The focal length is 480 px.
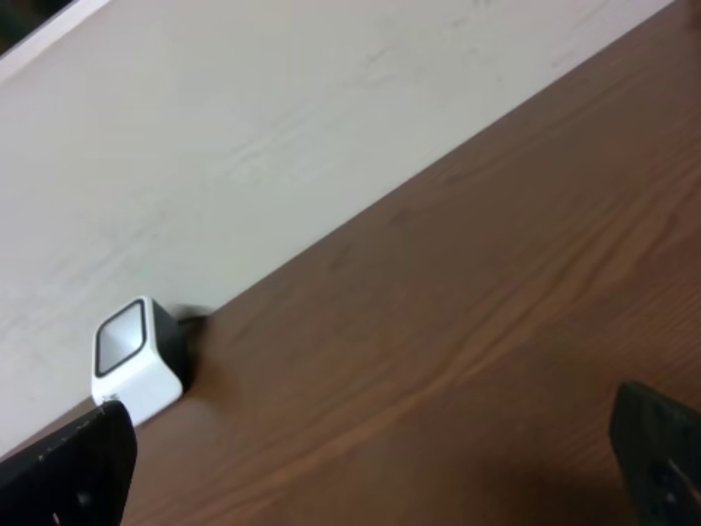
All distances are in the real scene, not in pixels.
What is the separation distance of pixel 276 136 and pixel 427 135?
18.5cm

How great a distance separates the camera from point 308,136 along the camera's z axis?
568mm

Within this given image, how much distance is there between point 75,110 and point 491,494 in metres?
0.550

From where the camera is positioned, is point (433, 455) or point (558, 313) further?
point (558, 313)

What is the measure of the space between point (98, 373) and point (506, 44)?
0.591 meters

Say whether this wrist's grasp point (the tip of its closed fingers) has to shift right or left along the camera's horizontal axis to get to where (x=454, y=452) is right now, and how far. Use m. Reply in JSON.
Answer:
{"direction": "right", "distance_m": 0.058}

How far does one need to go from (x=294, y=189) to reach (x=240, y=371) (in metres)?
0.234

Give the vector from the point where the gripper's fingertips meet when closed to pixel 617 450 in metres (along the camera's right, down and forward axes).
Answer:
(0.051, 0.003, -0.002)

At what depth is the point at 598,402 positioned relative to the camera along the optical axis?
9.60 inches

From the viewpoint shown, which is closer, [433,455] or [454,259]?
[433,455]

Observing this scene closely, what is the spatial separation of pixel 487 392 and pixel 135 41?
0.494 m

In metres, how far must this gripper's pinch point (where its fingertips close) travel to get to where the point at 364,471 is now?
0.223

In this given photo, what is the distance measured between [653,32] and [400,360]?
1.627 ft

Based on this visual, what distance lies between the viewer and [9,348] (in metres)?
0.622

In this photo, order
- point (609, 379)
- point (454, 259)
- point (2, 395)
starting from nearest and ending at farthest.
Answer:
point (609, 379), point (454, 259), point (2, 395)

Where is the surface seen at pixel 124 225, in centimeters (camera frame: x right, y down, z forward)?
(-27.4, -4.5, 58.0)

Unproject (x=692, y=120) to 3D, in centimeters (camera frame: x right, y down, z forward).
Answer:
(27.7, -11.5, 37.3)

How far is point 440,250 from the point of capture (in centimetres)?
44.1

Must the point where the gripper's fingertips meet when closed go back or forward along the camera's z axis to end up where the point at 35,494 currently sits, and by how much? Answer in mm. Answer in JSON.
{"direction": "back", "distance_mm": 24}

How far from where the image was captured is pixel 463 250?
419 millimetres

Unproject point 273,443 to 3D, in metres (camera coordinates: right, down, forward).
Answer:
(-0.059, 0.139, 0.367)

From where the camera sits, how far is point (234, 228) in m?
0.601

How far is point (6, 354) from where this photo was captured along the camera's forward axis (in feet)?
2.049

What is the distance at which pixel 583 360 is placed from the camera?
26.8 cm

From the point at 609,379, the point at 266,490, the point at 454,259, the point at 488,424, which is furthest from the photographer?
the point at 454,259

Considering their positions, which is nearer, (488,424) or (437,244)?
(488,424)

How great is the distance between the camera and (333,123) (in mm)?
566
